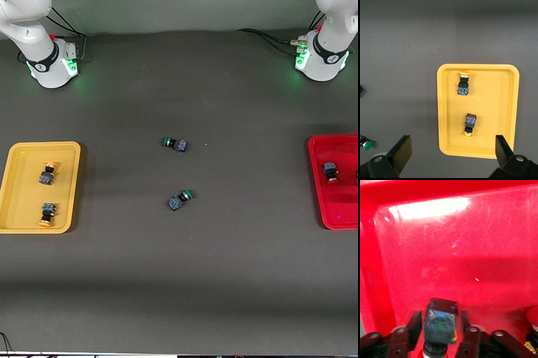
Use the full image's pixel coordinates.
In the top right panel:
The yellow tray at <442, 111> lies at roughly 51 centimetres from the camera.
